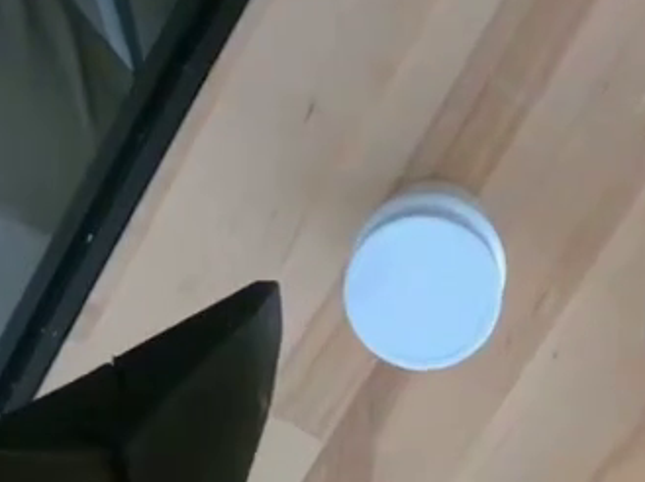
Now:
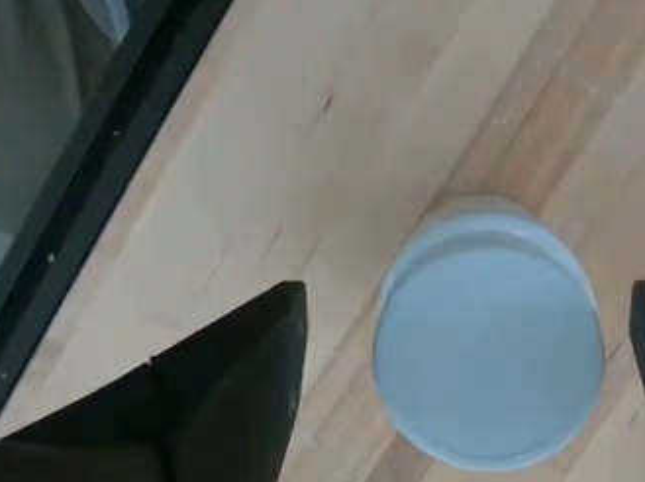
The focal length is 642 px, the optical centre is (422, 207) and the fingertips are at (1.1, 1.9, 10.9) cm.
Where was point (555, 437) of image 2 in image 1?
[474, 345]
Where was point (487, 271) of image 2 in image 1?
[424, 235]
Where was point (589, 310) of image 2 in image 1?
[497, 270]
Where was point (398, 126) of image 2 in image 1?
[367, 127]
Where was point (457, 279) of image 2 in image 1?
[404, 241]
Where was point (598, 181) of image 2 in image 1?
[524, 167]
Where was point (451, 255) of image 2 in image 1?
[400, 224]
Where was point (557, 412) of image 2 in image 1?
[472, 331]
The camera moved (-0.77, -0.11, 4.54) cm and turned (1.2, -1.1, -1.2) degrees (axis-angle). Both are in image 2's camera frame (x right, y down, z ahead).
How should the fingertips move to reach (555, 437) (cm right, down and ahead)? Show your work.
In image 1: (474, 345)
Lens distortion: small
With the camera's turn undone = (474, 345) rotated by (-1.2, 1.1, 1.2) degrees = (484, 361)
Shift in y = 361 - 437 = -76 px
Pixels from centre = 361 - 207 = 154 px
Depth = (focal length * move down - pixels from centre * move ahead) / shift = (642 * (-0.11) - 154 * 4.54) / (-76) = (-70.62 - 699.16) / (-76) = -769.78 / (-76) = 10.1 cm
Right of the camera = (x - centre x) * depth / focal length = (555 - 422) * 10.1 / 642 = 2.1 cm
Down from the camera = (y - centre y) * depth / focal length = (437 - 207) * 10.1 / 642 = 3.6 cm
From the fingertips = (right, down, depth) - fingertips = (2.1, 3.6, 10.1) - (1.1, 1.9, 10.9) = (1.0, 1.7, -0.8) cm
Between the fingers? maybe
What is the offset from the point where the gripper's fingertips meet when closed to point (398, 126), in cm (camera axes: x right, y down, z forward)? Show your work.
In image 1: (367, 127)
Lens distortion: small, but the shift is too small to rely on once the turn is undone
Depth by eye: about 16.6 cm
Right of the camera = (x - centre x) * depth / focal length = (398 - 422) * 16.6 / 642 = -0.6 cm
Down from the camera = (y - centre y) * depth / focal length = (126 - 207) * 16.6 / 642 = -2.1 cm
From the fingertips = (right, down, depth) - fingertips = (-0.6, -2.1, 16.6) - (1.1, 1.9, 10.9) = (-1.7, -4.0, 5.7) cm
Between the fingers? no
